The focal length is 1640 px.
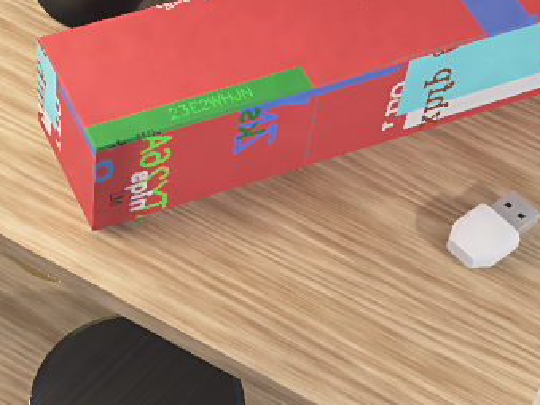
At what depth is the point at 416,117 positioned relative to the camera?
521 mm

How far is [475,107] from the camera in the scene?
53.3 centimetres

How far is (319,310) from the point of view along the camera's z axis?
483mm

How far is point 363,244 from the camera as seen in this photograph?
500 millimetres

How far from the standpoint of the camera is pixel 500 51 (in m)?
0.514

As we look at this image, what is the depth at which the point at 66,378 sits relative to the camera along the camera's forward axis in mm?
642
